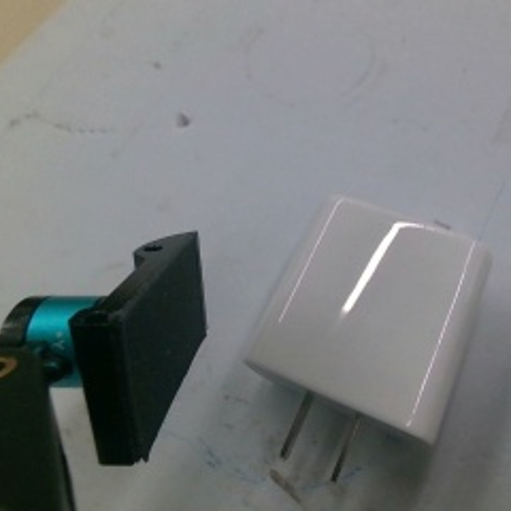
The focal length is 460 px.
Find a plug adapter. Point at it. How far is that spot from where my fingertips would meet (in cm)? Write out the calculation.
Where the fingertips would meet: pixel (365, 286), depth ≈ 11.4 cm
Plug adapter: pixel (365, 331), depth ≈ 10.7 cm
Forward = object depth - fingertip depth = 10.7 - 11.4 = -0.7 cm
Right of the fingertips ≈ -0.1 cm
Down from the fingertips ≈ 1.0 cm
Distance = √(forward² + right² + down²) = √((-0.7)² + (-0.1)² + 1.0²) = 1.2 cm
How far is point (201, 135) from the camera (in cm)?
16.9
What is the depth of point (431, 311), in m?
0.108
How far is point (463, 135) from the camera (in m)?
0.158
